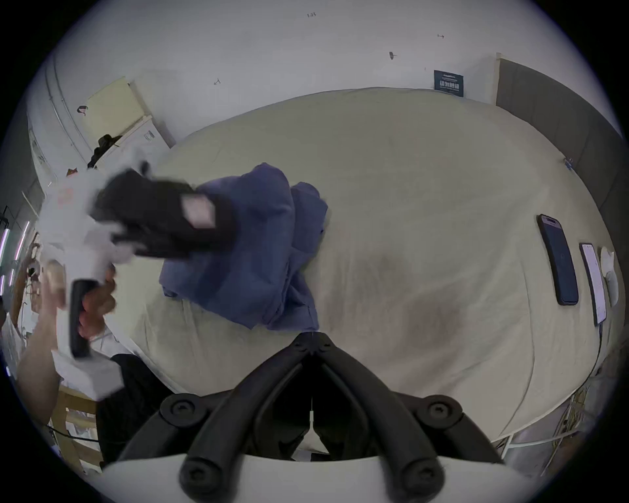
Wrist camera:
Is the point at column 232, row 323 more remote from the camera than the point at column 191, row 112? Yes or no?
no

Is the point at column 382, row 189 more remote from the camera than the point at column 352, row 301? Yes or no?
yes

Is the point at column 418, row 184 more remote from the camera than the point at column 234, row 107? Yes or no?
no

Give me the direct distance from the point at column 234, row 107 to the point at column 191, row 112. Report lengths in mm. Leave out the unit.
376

